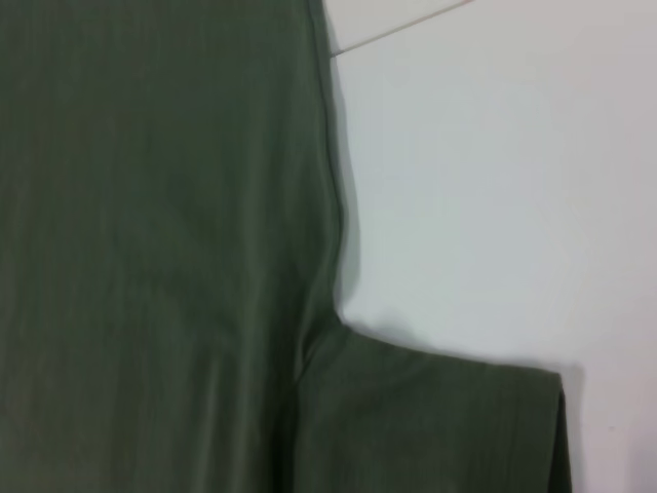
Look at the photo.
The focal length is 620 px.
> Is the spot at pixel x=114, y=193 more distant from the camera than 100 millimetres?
yes
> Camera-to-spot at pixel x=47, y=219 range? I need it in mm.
349 millimetres
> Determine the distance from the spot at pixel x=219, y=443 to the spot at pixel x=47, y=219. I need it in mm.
176 millimetres
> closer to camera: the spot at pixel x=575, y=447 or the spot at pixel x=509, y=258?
the spot at pixel x=575, y=447
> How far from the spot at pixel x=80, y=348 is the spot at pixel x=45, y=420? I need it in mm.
36 millimetres
